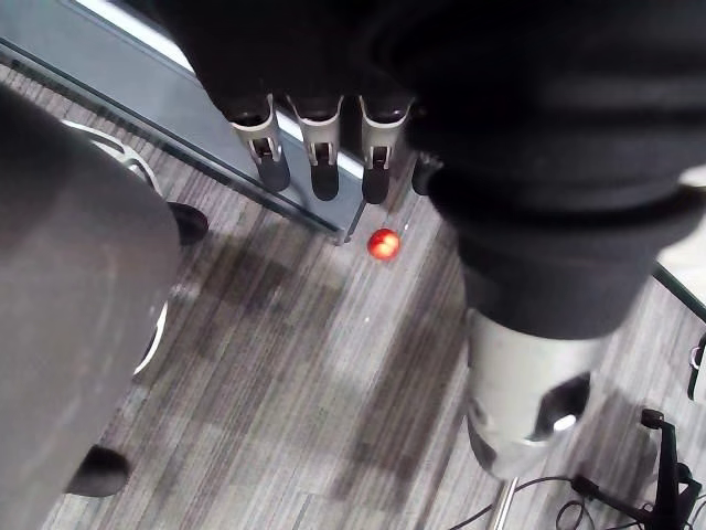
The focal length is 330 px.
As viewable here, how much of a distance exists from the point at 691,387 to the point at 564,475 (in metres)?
0.575

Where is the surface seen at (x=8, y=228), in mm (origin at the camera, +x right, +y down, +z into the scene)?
(-101, -13, 94)

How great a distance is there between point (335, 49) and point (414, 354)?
2.202 ft

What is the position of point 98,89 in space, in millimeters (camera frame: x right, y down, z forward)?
(-306, -212, 386)

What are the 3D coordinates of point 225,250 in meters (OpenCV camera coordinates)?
(-0.236, -0.042, 0.572)

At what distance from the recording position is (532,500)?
91.8 cm

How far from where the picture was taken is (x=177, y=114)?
411 millimetres

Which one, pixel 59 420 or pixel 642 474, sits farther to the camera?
pixel 642 474

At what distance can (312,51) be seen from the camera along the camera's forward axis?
2.83 inches

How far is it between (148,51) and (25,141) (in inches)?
15.71

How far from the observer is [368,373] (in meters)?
0.667

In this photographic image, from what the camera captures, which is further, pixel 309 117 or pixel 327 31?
pixel 309 117

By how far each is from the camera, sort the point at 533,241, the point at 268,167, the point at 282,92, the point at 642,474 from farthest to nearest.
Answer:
the point at 642,474 > the point at 268,167 > the point at 282,92 > the point at 533,241

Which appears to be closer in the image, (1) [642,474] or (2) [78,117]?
(2) [78,117]

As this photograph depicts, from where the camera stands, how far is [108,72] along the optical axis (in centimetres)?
38.5

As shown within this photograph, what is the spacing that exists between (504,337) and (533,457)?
2.11 inches

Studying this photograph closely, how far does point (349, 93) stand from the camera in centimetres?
8.8

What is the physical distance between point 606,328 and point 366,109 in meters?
0.101

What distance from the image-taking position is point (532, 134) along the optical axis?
54 millimetres

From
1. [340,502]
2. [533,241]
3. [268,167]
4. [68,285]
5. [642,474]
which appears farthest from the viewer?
[642,474]

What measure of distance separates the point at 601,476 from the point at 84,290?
1.335 meters

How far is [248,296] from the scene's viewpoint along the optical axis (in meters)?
0.587

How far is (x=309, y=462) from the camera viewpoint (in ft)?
2.084
